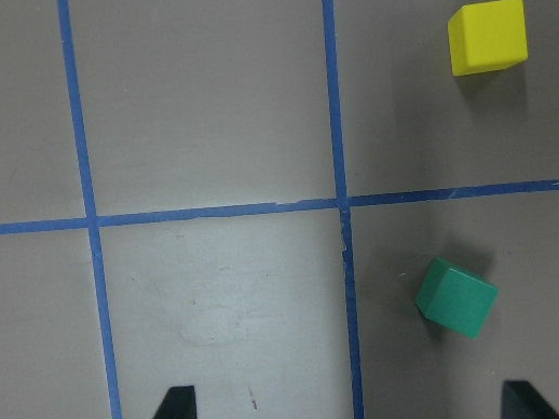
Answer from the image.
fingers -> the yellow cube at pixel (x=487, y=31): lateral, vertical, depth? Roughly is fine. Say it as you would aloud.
thirteen centimetres right / eighteen centimetres up / twenty-seven centimetres forward

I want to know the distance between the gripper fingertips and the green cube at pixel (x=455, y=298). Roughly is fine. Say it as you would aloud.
thirty centimetres

